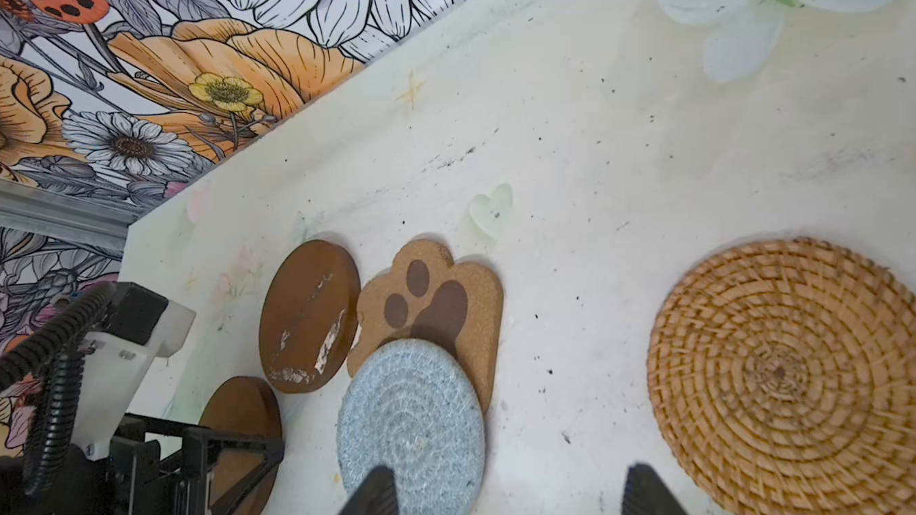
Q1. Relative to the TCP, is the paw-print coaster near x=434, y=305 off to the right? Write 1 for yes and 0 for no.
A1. 0

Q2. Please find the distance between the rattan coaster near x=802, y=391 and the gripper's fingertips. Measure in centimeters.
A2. 14.5 centimeters

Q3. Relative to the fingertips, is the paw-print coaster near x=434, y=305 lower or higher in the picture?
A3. higher

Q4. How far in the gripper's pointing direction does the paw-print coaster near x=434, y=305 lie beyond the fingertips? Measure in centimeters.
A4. 17.7 centimeters

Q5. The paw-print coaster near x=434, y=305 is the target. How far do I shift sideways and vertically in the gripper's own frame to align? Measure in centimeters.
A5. 4.4 centimeters left, 8.4 centimeters down

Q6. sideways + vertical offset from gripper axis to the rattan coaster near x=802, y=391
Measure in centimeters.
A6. 11.7 centimeters right, 4.7 centimeters down

